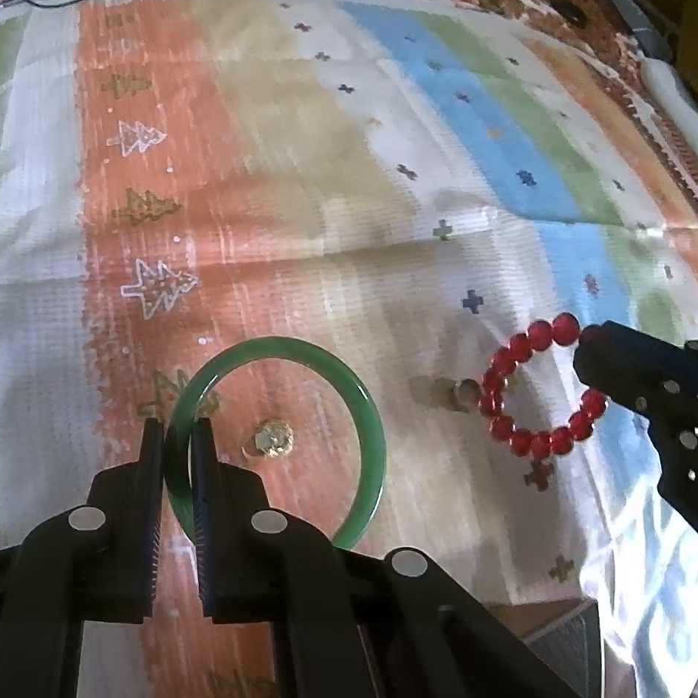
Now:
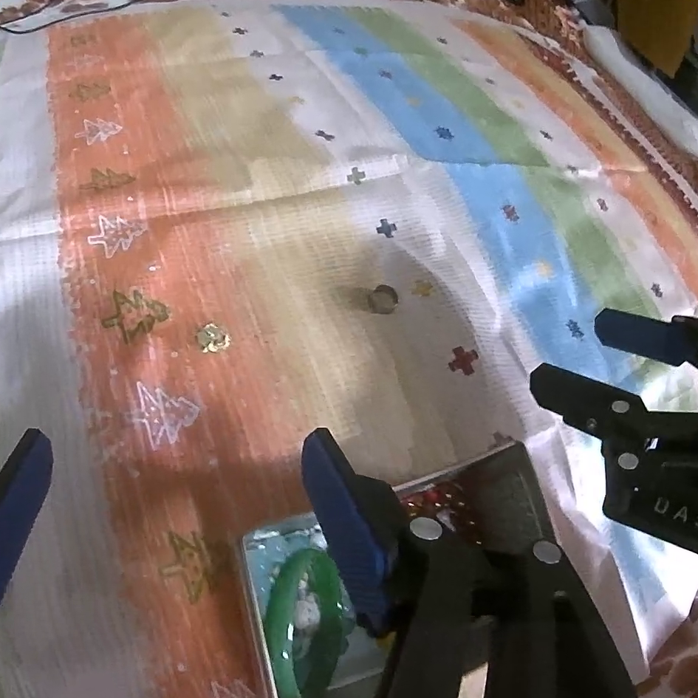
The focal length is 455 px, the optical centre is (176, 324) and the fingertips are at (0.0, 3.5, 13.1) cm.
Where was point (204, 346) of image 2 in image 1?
[262, 451]
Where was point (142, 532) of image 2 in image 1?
[179, 676]
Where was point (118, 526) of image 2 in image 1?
[152, 671]
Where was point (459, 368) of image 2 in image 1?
[533, 483]
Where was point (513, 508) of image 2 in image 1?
[568, 653]
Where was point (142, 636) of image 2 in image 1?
out of view
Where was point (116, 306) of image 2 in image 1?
[155, 390]
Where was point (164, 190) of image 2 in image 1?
[220, 230]
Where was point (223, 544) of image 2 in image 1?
[265, 680]
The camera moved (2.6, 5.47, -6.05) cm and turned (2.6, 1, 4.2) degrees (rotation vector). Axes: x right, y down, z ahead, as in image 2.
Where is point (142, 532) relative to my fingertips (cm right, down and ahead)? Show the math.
In image 1: (179, 676)
Lens distortion: too large to triangulate
Depth by eye ≈ 20.7 cm
Right of the camera ≈ -1.6 cm
Down from the camera ≈ 10.3 cm
Offset = (right, down, depth) - fingertips = (-1.6, 10.3, 20.7) - (0.0, 3.5, 13.1) = (-1.6, 6.8, 7.6) cm
Between the fingers? no
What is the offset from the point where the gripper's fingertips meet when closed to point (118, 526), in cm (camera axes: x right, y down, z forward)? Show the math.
In image 1: (152, 671)
Lens distortion: too large to triangulate
Depth by eye ≈ 20.8 cm
Right of the camera ≈ -2.9 cm
Down from the camera ≈ 10.0 cm
Offset = (right, down, depth) - fingertips = (-2.9, 10.0, 20.8) - (0.0, 3.5, 13.1) = (-2.9, 6.5, 7.7) cm
Between the fingers? no
